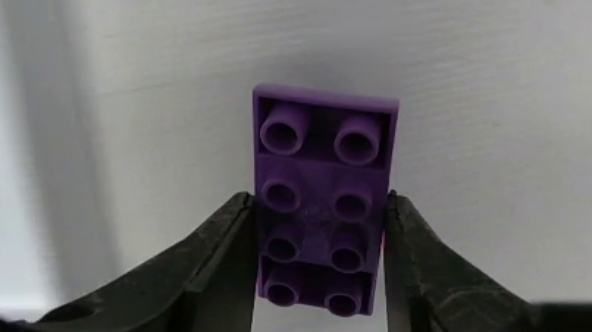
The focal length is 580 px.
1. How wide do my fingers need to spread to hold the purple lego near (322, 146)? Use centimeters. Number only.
2.9
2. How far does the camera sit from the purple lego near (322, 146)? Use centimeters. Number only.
13.1
